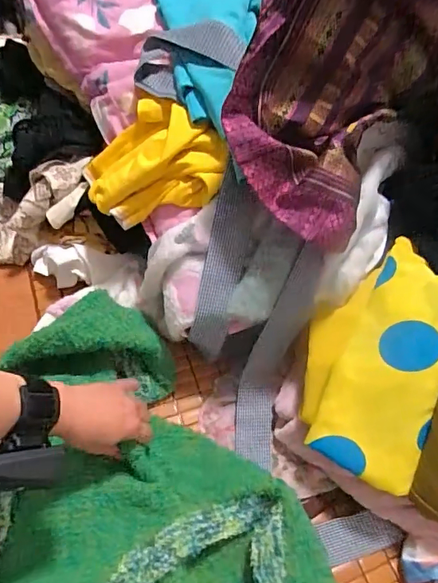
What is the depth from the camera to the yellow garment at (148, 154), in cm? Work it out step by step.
Edges: (204, 125), (124, 229)
Real size across the line of sight ≈ 16.8 cm
Size in the image = sqrt((204 - 124)^2 + (229 - 125)^2) = 131 px
Focal length ≈ 460 px
Depth = focal length * real size / size in the image = 460 * 16.8 / 131 = 59.0 cm
